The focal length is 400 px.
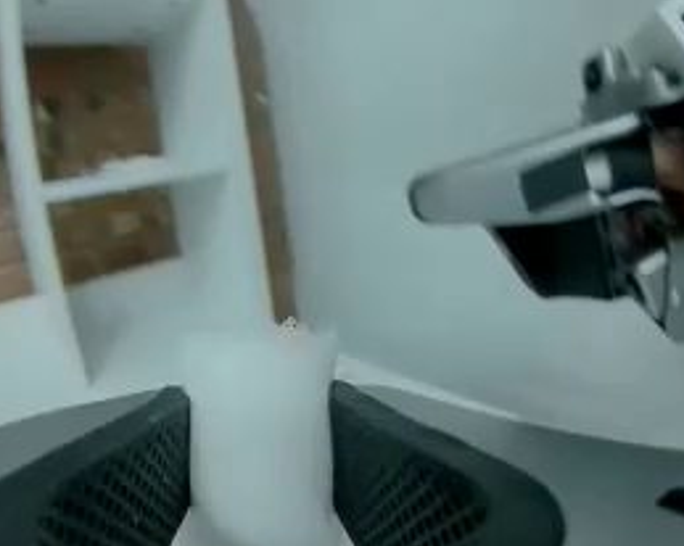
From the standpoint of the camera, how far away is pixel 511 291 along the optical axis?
0.663 m

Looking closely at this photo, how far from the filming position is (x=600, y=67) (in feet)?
0.587

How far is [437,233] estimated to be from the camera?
0.720 metres

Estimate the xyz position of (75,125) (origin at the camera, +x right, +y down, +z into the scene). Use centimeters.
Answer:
(-45.7, -24.7, 55.4)

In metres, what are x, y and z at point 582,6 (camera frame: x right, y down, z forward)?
(0.342, -0.330, 0.443)

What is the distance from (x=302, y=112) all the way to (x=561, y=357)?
675mm

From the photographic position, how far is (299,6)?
0.718 m

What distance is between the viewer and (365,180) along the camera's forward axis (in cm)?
77.9

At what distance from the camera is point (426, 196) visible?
0.181 meters

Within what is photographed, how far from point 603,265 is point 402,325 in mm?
648

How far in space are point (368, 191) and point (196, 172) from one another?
0.396 meters

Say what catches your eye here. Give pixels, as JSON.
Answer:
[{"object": "cylinder", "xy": [260, 439]}]

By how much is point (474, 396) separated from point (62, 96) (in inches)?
36.76

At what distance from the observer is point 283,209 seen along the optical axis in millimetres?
953

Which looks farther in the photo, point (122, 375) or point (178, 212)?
point (178, 212)

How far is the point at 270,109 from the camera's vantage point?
34.35 inches

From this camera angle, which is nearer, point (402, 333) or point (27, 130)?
point (27, 130)
